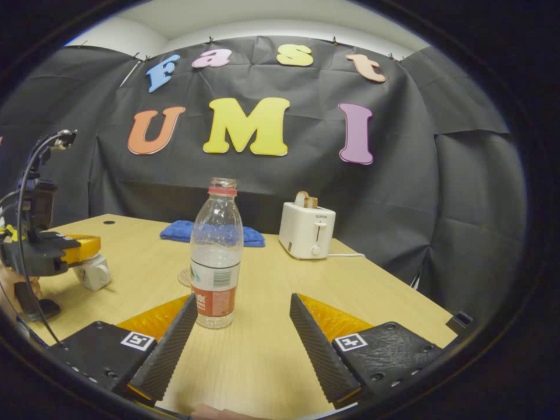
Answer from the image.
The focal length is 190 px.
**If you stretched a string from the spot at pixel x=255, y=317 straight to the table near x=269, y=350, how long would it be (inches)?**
3

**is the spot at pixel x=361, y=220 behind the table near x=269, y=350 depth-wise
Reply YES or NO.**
YES.

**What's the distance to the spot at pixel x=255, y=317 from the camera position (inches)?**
10

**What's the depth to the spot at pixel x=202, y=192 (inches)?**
28

